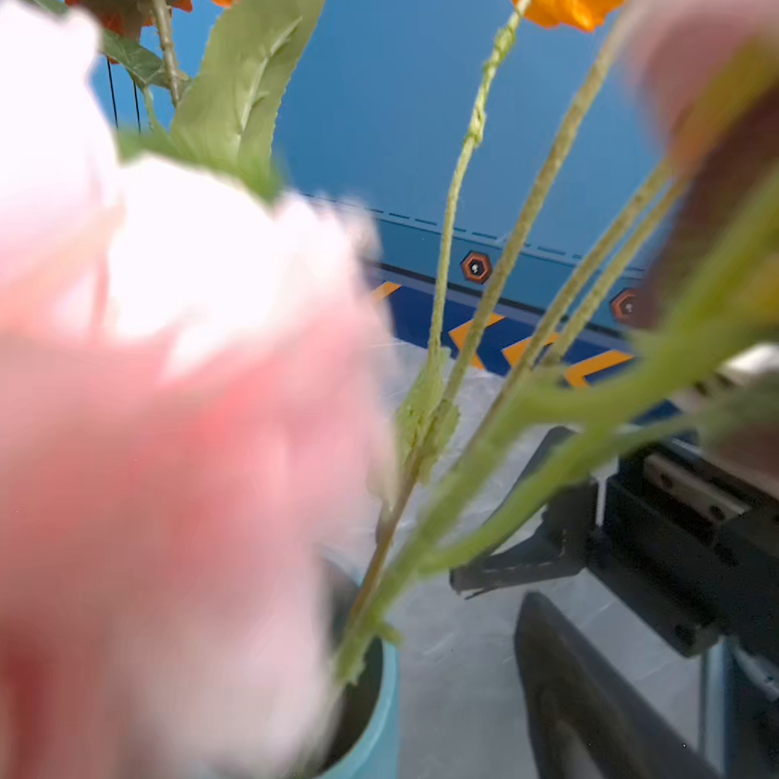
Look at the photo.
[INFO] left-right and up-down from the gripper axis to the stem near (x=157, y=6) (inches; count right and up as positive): (-2.2, 4.1)
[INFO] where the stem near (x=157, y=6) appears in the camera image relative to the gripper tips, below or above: above
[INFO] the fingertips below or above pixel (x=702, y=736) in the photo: above
